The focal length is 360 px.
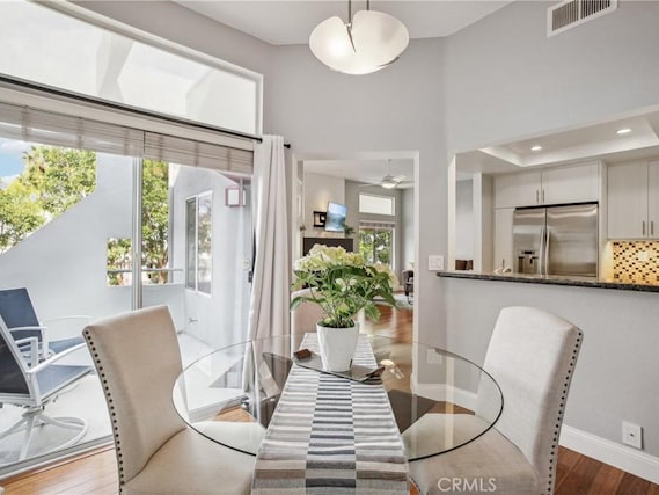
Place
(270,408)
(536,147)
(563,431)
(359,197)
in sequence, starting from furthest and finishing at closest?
(359,197) > (536,147) > (563,431) > (270,408)

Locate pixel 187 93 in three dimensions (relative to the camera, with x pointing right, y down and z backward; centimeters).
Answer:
(-106, -114, -267)

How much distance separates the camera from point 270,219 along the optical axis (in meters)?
2.92

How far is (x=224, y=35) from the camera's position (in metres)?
2.81

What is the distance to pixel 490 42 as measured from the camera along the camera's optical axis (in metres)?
2.70

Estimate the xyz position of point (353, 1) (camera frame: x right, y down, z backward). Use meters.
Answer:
(0.17, -1.74, -2.56)

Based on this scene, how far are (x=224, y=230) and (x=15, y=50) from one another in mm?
1709

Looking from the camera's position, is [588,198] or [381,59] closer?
[381,59]

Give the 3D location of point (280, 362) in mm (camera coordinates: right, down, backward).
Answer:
(-233, 548, -1725)

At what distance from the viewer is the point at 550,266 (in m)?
5.12

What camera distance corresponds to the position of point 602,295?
2.15 metres

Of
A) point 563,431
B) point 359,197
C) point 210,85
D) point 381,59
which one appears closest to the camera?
point 381,59

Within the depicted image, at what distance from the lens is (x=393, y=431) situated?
1060 millimetres

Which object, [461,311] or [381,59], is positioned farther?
[461,311]

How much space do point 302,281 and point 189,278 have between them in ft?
5.80

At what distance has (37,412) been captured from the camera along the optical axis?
2.20 meters

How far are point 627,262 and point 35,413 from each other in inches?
249

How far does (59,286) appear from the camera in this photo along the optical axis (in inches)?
89.5

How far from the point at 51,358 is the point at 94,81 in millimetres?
1719

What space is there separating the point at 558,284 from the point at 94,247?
302 cm

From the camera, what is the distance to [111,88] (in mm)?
2295

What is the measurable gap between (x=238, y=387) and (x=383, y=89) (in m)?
2.55

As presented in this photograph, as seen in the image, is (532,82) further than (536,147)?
No
